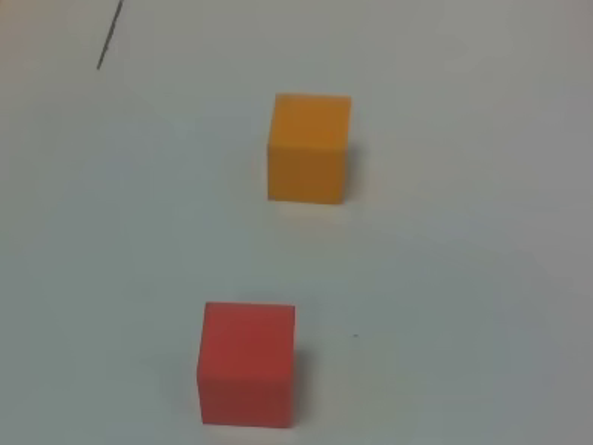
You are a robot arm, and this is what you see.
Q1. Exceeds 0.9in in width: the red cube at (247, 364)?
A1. Yes.

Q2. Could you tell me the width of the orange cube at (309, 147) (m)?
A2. 0.040

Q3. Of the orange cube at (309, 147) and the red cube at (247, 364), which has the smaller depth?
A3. red cube

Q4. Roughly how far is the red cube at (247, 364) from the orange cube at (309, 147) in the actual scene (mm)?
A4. 139

